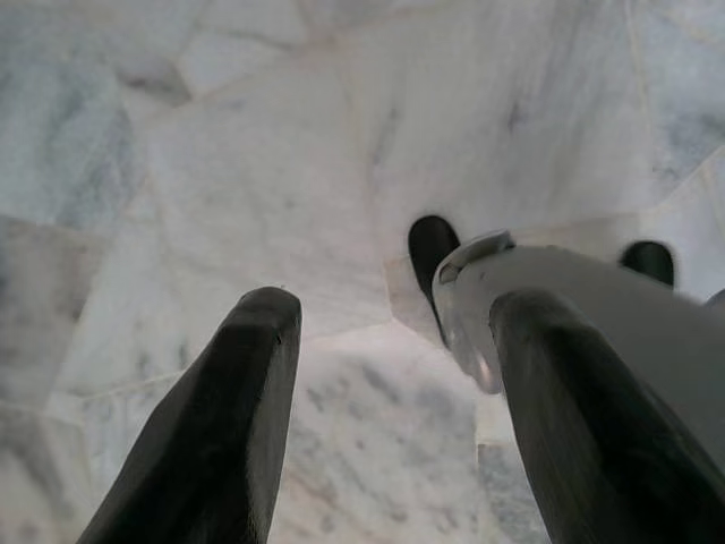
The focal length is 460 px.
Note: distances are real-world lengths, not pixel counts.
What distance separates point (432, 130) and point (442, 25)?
5.33 inches

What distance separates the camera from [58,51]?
0.67 meters

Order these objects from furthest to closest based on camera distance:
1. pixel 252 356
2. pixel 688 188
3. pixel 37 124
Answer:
pixel 37 124
pixel 688 188
pixel 252 356

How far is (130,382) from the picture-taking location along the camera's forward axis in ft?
2.37

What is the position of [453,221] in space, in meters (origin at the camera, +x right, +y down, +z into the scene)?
(0.119, -0.065, 0.623)

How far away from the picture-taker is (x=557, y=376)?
7.0cm

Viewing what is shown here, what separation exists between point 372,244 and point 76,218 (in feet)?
1.50

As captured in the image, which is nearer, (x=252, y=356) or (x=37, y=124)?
(x=252, y=356)

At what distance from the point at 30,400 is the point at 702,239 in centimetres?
104.2

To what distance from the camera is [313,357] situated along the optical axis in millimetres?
665

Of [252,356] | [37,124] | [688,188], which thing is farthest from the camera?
[37,124]

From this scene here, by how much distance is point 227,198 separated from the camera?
2.175 feet

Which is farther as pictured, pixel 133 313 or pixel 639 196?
pixel 133 313

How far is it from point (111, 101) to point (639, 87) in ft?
2.38

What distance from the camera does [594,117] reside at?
1.950 ft

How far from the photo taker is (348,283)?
0.65 m

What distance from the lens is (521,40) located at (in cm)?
59.5

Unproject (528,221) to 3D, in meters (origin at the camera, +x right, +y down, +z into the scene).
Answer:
(0.218, -0.065, 0.615)

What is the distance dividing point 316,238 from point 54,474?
612mm

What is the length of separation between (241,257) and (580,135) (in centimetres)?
49.2

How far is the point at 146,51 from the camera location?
651 millimetres

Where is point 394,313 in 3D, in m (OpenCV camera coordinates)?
(0.041, 0.061, 0.645)

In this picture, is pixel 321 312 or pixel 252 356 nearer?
pixel 252 356
